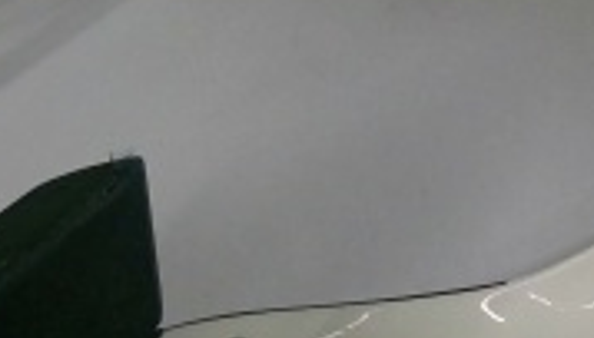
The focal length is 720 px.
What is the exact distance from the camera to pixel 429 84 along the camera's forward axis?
0.179 metres

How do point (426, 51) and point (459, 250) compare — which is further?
point (426, 51)

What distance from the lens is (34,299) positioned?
68mm

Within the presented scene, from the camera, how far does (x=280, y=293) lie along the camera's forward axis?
5.90 inches

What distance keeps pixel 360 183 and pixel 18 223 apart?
0.097 m

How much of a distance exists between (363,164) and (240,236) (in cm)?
3.2

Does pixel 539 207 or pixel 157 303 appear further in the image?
pixel 539 207

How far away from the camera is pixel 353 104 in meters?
0.177

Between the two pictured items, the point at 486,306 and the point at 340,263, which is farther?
the point at 340,263

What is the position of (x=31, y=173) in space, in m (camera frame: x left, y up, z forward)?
(0.056, -0.001, 0.172)

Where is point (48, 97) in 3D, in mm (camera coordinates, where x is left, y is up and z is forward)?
(57, 17, 185)

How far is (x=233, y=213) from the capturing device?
16.2cm

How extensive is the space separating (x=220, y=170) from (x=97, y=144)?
2.9 cm

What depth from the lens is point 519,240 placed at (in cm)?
15.1

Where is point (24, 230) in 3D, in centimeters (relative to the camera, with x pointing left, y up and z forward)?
(2.4, -0.6, 7.3)

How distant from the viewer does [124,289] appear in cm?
8.2

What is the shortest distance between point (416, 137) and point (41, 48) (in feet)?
0.318

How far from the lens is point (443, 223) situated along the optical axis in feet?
0.510

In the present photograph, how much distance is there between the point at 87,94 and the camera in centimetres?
18.4

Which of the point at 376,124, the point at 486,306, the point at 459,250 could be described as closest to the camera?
the point at 486,306

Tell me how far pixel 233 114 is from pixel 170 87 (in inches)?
0.71

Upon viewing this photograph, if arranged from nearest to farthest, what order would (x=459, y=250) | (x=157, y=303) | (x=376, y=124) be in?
(x=157, y=303) < (x=459, y=250) < (x=376, y=124)
